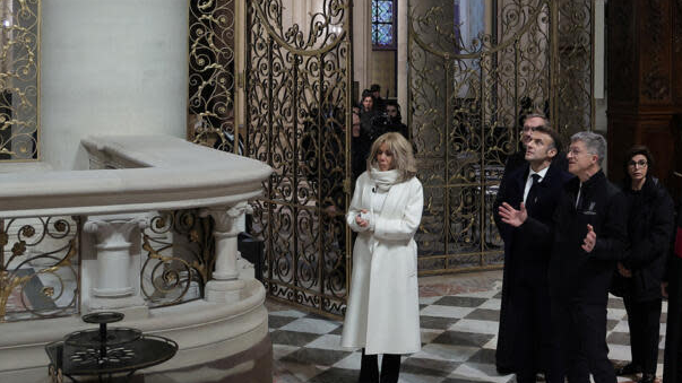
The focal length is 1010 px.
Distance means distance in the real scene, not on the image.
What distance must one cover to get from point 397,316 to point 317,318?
250 cm

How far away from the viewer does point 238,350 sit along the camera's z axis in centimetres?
514

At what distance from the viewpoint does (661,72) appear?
9.46 metres

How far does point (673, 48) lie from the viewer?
9.55m

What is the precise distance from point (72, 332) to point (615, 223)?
8.55ft

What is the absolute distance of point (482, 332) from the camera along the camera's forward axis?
7600 mm

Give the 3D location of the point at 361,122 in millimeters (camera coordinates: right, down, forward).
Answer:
(179, -607, 8823)

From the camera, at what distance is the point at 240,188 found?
5.09 meters

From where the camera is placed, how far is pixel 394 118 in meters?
9.83

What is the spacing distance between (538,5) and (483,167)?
5.56 feet

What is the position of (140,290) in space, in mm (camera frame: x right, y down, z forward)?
(-967, 480, 4926)

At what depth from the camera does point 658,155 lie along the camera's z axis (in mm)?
9482

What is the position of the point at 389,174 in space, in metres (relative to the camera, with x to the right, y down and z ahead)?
(0.27, -0.10, 5.62)

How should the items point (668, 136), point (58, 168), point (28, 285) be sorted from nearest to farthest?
point (28, 285)
point (58, 168)
point (668, 136)

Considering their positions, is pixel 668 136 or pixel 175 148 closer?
pixel 175 148

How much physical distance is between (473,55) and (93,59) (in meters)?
4.11

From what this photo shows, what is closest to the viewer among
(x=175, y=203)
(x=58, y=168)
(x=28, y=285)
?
(x=175, y=203)

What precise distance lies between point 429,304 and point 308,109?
195 centimetres

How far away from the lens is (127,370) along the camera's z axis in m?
3.90

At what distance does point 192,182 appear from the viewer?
15.8 feet

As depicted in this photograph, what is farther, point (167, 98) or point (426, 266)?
point (426, 266)

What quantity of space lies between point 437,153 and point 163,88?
4872 mm

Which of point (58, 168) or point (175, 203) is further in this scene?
point (58, 168)
